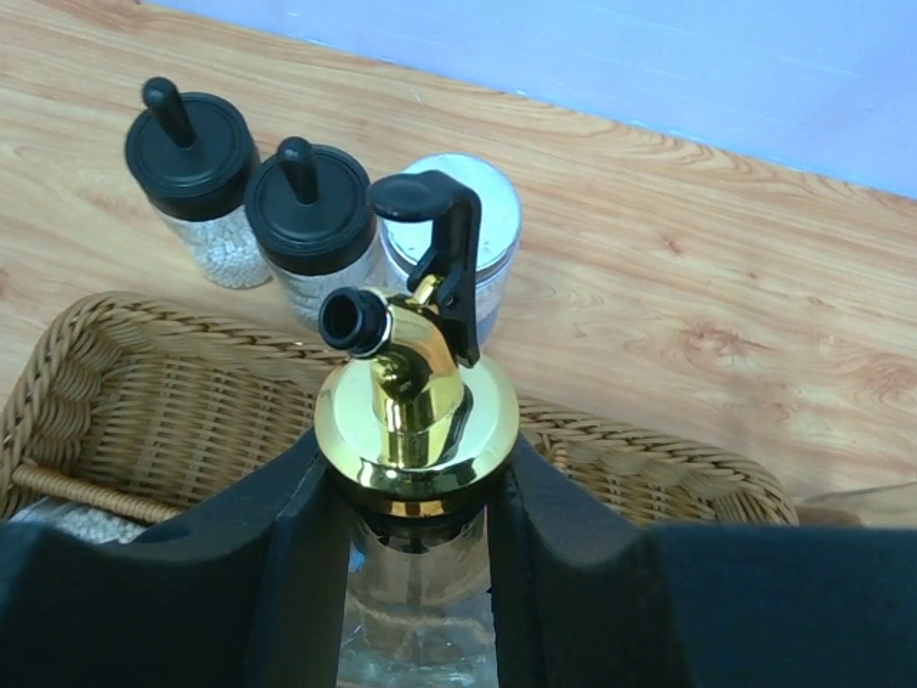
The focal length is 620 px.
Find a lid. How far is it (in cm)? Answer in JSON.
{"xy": [191, 151], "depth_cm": 29.8}
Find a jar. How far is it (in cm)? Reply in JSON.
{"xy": [483, 171], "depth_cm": 25.5}
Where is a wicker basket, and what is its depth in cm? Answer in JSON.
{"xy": [162, 400], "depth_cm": 36.1}
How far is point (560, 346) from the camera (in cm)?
39.2
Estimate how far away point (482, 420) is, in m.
0.109
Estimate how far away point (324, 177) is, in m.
0.294
